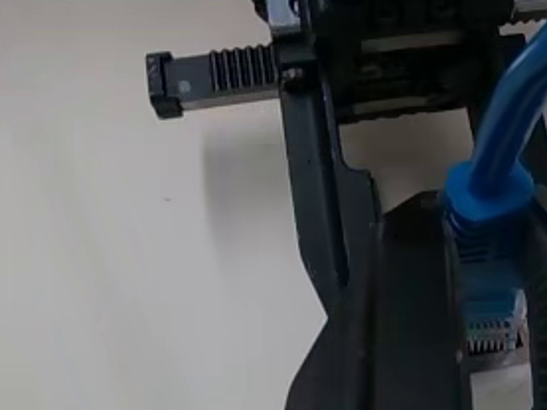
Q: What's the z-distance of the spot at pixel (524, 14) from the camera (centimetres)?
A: 13.5
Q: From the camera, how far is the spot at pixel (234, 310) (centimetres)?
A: 19.1
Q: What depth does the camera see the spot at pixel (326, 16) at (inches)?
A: 4.8
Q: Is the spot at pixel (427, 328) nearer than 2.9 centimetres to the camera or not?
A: nope
